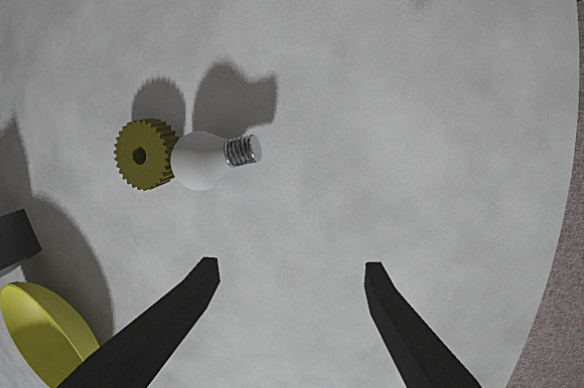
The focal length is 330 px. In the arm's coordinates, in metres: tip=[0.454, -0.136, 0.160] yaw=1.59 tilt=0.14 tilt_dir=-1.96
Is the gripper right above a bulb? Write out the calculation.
Bulb: at (210, 158)
Going straight down, the gripper lands at: (320, 207)
Gap right in the image ≈ -0.058 m
Gap up in the image ≈ 0.034 m
Image right, in the arm's axes = (cos(yaw), sin(yaw)) = (cos(1.59), sin(1.59)) = (-0.019, 1.000)
Image up, in the arm's axes = (-sin(yaw), cos(yaw)) = (-1.000, -0.019)
Move = gap right × image right + gap up × image up = -0.058 × (-0.019, 1.000) + 0.034 × (-1.000, -0.019) = (-0.033, -0.059) m
Target = tip + move = (0.454, -0.136) + (-0.033, -0.059) = (0.421, -0.195) m
Distance to move = √((-0.033)² + (-0.059)²) = 0.068 m
Lined up (within 0.02 m)? 0.068 ≥ 0.02, so no
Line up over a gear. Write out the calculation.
Gear: at (155, 149)
Going straight down, the gripper lands at: (320, 207)
Gap right in the image ≈ -0.105 m
Gap up in the image ≈ 0.037 m
Image right, in the arm's axes = (cos(yaw), sin(yaw)) = (cos(1.59), sin(1.59)) = (-0.019, 1.000)
Image up, in the arm's axes = (-sin(yaw), cos(yaw)) = (-1.000, -0.019)
Move = gap right × image right + gap up × image up = -0.105 × (-0.019, 1.000) + 0.037 × (-1.000, -0.019) = (-0.035, -0.106) m
Target = tip + move = (0.454, -0.136) + (-0.035, -0.106) = (0.419, -0.242) m
Distance to move = √((-0.035)² + (-0.106)²) = 0.112 m
Lined up to begin with (within 0.02 m)? 0.112 ≥ 0.02, so no
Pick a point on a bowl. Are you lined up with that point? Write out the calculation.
Bowl: at (43, 333)
Going straight down, the gripper lands at: (320, 207)
Gap right in the image ≈ -0.333 m
Gap up in the image ≈ -0.191 m
Image right, in the arm's axes = (cos(yaw), sin(yaw)) = (cos(1.59), sin(1.59)) = (-0.019, 1.000)
Image up, in the arm's axes = (-sin(yaw), cos(yaw)) = (-1.000, -0.019)
Move = gap right × image right + gap up × image up = -0.333 × (-0.019, 1.000) + (-0.191) × (-1.000, -0.019) = (0.197, -0.329) m
Target = tip + move = (0.454, -0.136) + (0.197, -0.329) = (0.651, -0.465) m
Distance to move = √(0.197² + (-0.329)²) = 0.383 m
Lined up (within 0.02 m)? 0.383 ≥ 0.02, so no
